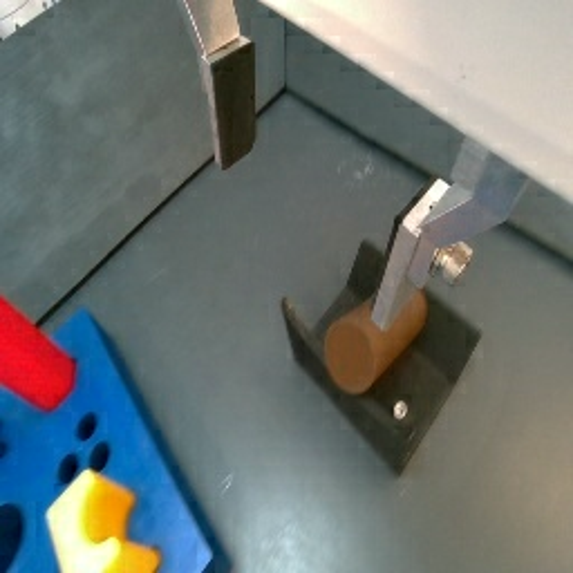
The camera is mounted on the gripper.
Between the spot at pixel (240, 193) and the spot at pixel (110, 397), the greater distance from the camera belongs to the spot at pixel (240, 193).
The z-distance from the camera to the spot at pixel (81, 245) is 427 millimeters.
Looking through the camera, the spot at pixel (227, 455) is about 310 millimeters away.
